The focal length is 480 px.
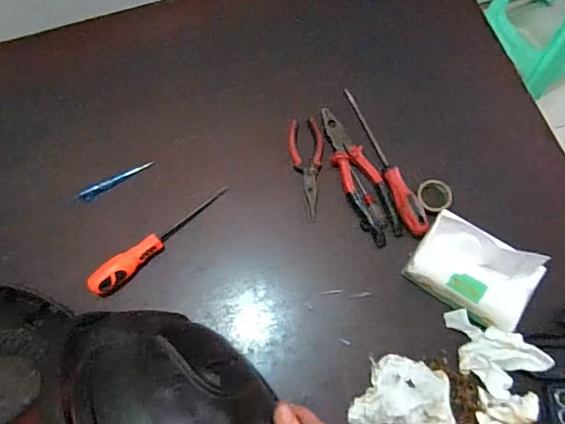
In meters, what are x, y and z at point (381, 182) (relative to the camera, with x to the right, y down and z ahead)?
(0.137, -0.041, 0.660)

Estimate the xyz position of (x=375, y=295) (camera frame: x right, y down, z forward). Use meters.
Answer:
(0.122, 0.109, 0.622)

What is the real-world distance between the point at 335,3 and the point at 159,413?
71.3 centimetres

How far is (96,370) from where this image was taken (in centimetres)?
36.3

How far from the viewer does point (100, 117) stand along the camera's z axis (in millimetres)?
731

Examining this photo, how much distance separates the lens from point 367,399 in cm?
57.1

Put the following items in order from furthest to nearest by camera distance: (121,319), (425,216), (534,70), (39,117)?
(534,70) → (39,117) → (425,216) → (121,319)

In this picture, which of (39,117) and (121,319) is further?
(39,117)

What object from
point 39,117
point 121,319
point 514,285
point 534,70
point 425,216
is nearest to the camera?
point 121,319

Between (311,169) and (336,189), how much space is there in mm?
47

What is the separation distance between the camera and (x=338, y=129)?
687mm

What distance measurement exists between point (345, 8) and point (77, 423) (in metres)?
0.735

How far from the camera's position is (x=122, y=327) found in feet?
1.346

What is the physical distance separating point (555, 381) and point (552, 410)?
1.29 inches

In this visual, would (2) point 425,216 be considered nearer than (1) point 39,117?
Yes

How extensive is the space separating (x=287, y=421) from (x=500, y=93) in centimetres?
58.9

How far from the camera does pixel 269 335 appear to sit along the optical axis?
0.610m

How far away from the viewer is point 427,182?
2.186 ft

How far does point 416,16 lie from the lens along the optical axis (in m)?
0.798

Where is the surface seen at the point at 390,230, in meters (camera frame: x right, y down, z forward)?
(0.146, 0.025, 0.644)

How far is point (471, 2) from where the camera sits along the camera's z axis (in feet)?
2.595

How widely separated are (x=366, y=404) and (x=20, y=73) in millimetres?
684
